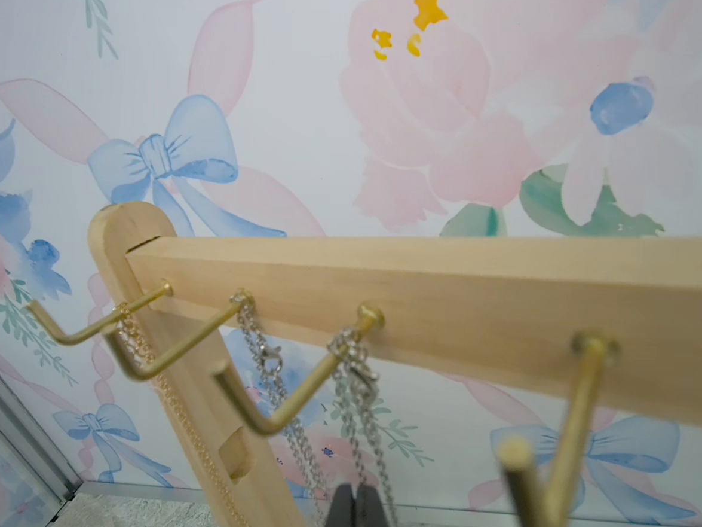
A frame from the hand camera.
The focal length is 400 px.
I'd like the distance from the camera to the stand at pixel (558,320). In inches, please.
about 2.4 inches
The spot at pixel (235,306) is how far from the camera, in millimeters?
about 105 millimeters
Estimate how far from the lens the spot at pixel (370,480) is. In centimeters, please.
about 43.7 centimeters
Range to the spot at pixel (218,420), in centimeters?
about 17.5 centimeters
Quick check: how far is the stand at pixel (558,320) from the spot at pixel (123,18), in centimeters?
about 33.7 centimeters
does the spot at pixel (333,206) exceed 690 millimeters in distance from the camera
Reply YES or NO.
NO
